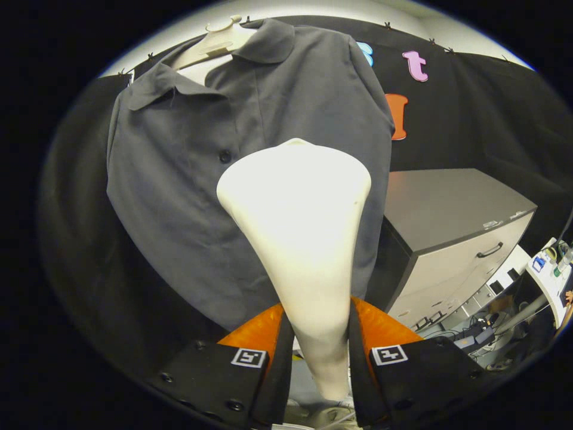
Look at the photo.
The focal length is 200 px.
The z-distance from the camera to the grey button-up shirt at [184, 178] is 24 cm.
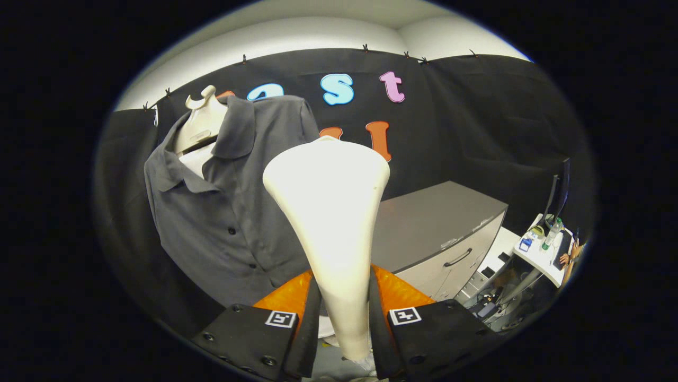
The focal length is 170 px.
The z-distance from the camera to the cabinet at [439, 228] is 43 cm.
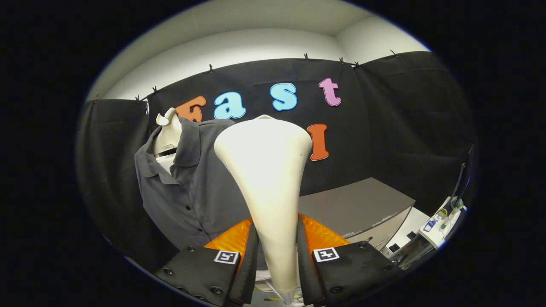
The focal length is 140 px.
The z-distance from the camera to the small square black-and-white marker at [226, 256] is 6 cm.
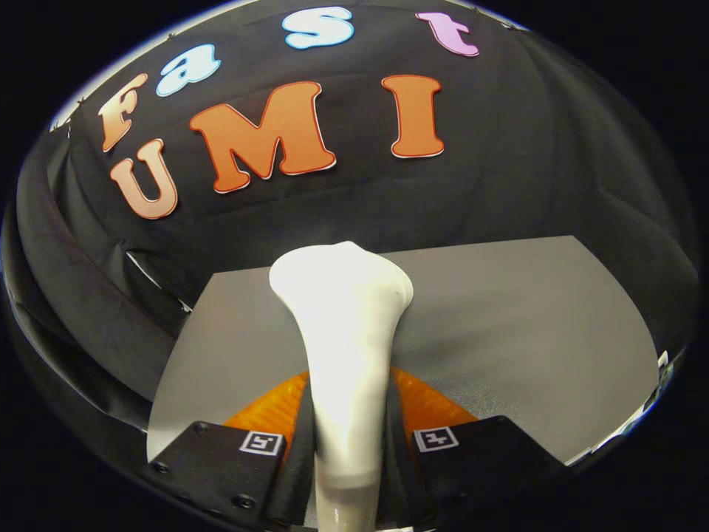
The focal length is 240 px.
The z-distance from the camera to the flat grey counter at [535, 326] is 16 cm.
